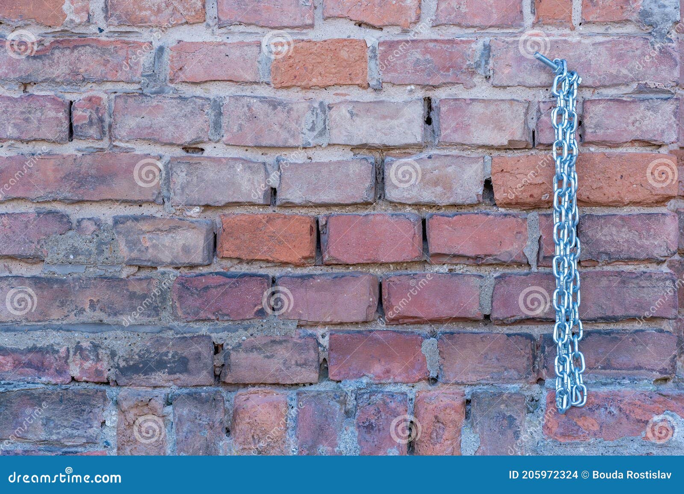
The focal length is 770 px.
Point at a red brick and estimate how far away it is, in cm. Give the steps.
Location: (588, 61)
Endpoints: (492, 61), (677, 61)
Size in pixels = 677 − 492 = 185 px
True size ≈ 24.7 cm
Depth = focal length × true size ÷ size in pixels = 770 × 24.7 ÷ 185 = 102.8 cm
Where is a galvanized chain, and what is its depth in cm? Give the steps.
Location: (567, 241)
Endpoints: (561, 60), (564, 413)
Size in pixels = √((564 − 561)² + (413 − 60)²) = 353 px
True size ≈ 45.3 cm
Depth = focal length × true size ÷ size in pixels = 770 × 45.3 ÷ 353 = 98.8 cm
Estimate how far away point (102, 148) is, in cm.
105.1
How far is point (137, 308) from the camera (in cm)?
104.5
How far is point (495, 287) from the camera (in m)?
1.038
